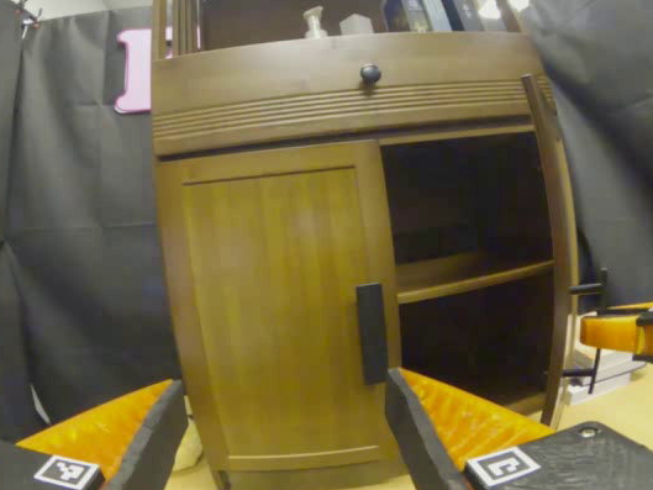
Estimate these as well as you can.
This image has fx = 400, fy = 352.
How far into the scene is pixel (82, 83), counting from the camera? 36.0 in
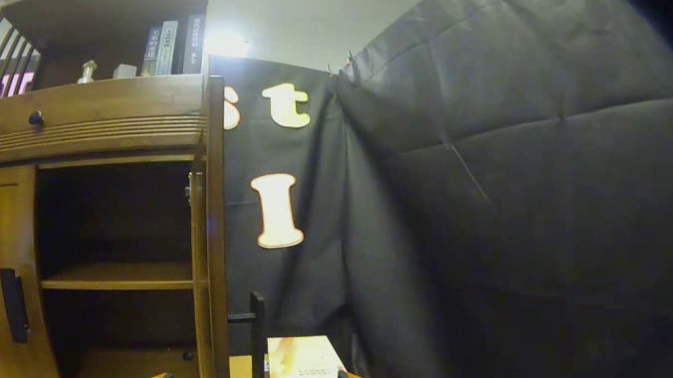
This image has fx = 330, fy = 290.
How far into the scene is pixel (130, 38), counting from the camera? 29.3 in
